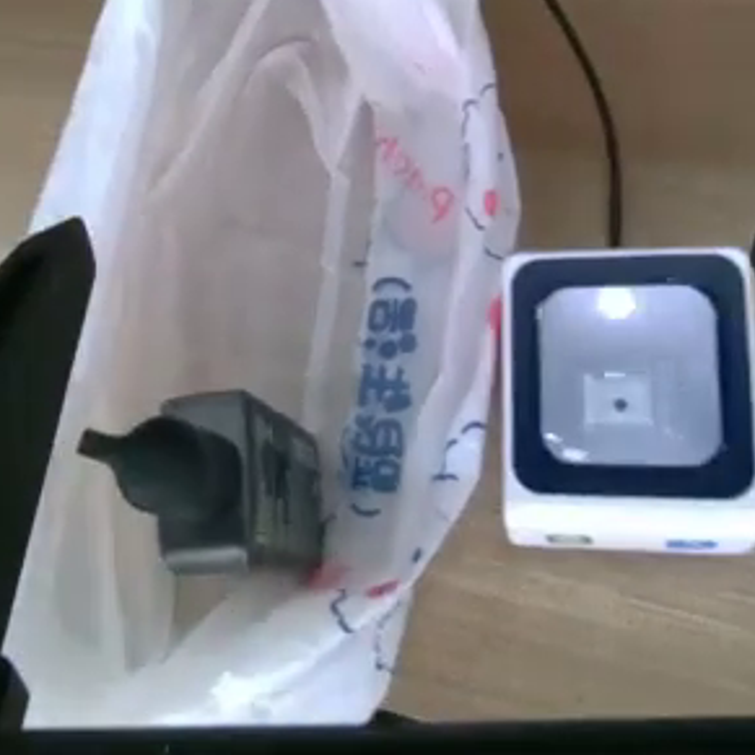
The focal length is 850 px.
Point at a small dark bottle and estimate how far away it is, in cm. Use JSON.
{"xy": [214, 465], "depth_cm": 28.4}
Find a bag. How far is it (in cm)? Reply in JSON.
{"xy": [284, 175], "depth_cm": 43.6}
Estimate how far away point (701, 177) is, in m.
0.40
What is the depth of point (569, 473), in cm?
31.5
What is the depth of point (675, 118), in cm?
41.9
